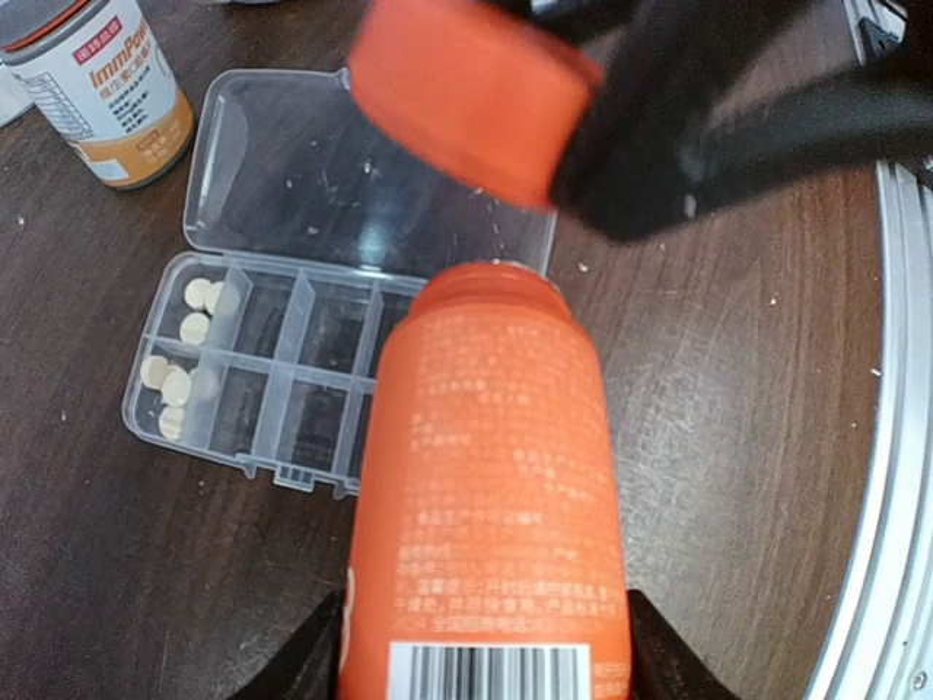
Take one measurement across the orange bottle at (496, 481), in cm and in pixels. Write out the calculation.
True span: about 4.5 cm
Endpoints: (362, 481), (614, 481)
Apparent span = 614 - 362 = 252 px
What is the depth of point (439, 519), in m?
0.070
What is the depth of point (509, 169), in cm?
5.4
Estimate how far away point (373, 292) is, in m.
0.157
